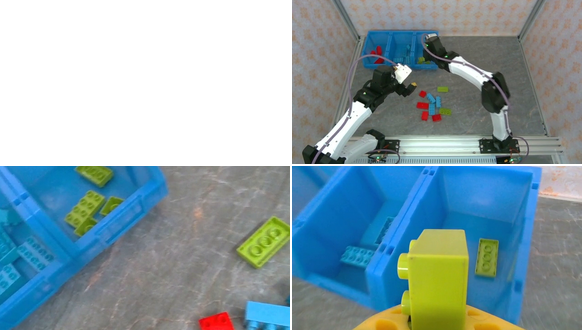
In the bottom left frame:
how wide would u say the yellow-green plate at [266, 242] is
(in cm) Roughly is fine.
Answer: roughly 3 cm
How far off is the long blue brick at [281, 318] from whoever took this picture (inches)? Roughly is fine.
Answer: roughly 10 in
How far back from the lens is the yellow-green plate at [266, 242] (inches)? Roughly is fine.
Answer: roughly 12 in
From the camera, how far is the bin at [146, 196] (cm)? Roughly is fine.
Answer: roughly 34 cm
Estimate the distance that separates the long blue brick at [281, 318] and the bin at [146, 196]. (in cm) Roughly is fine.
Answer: roughly 20 cm
